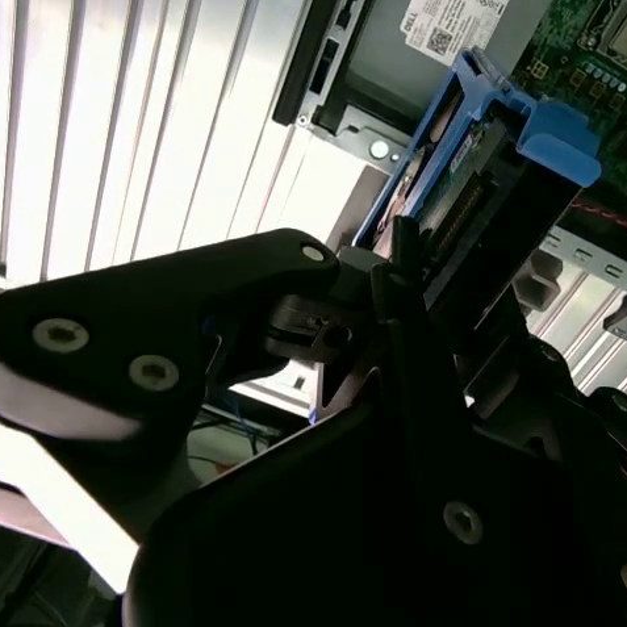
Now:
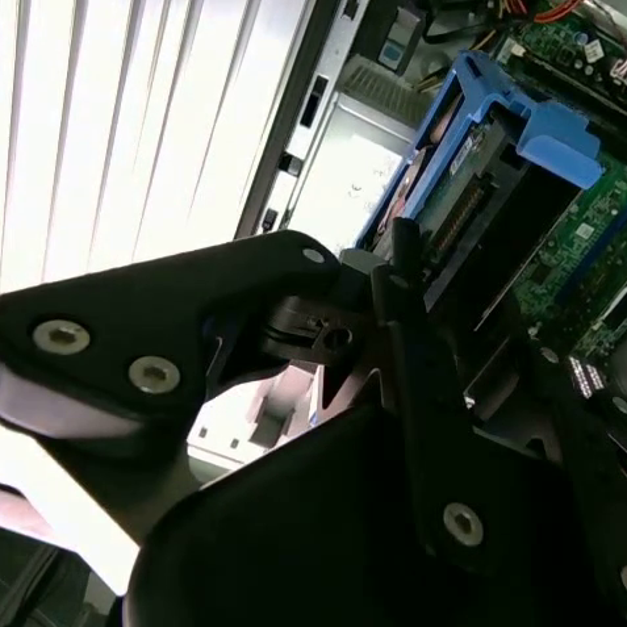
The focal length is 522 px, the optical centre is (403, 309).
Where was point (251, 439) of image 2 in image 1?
hidden
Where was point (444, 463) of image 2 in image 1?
on the gripper
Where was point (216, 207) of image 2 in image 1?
[256, 69]
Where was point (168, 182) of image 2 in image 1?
[202, 37]
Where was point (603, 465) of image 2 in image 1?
on the gripper
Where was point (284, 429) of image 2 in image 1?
hidden
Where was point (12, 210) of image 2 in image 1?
[17, 77]
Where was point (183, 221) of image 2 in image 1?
[217, 89]
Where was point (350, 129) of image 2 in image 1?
out of view
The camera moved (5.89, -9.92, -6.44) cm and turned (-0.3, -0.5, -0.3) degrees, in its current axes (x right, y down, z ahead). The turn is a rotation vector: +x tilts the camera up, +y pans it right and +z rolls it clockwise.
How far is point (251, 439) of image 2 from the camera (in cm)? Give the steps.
In image 1: hidden, so can't triangulate
Depth ≈ 57.1 cm
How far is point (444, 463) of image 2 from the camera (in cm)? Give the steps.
In image 1: it moves with the camera, so can't triangulate
Depth ≈ 7.4 cm
